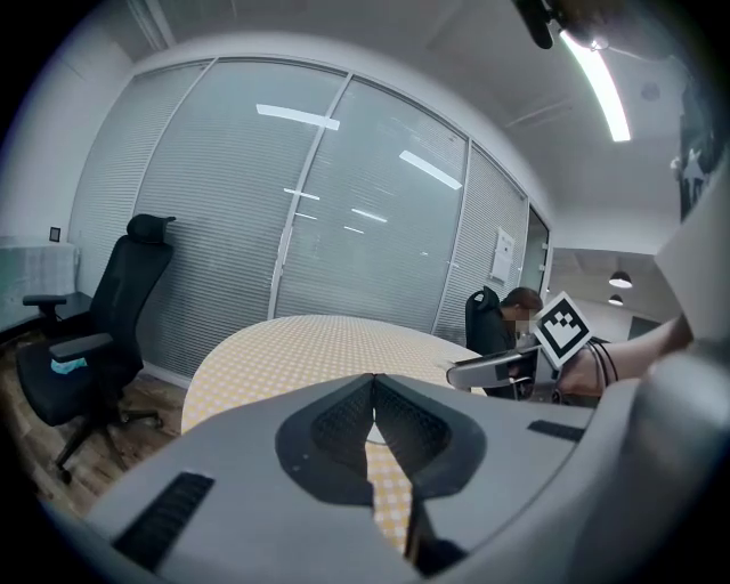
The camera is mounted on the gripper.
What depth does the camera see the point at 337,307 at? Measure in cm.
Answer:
96.9
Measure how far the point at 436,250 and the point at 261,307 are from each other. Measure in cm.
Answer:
113.4
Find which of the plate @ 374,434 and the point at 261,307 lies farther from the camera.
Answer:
point at 261,307
